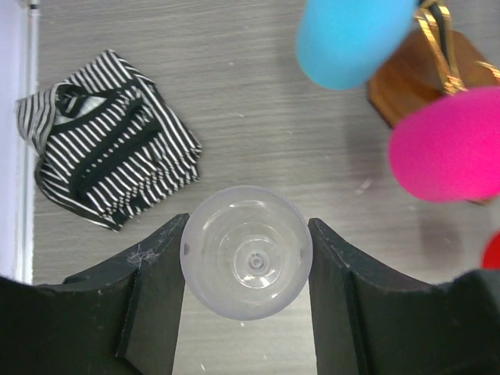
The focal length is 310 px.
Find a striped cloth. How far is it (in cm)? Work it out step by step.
Pixel: (115, 150)
Endpoints: (64, 81), (147, 208)
Span in the image = √((147 - 64)² + (208 - 81)²) = 152 px
True span ≈ 19.3 cm
Depth = focal length × true span / span in the image = 310 × 19.3 / 152 = 39.4 cm
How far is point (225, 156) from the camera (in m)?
0.387
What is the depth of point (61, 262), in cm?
38.9
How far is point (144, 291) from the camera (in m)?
0.083
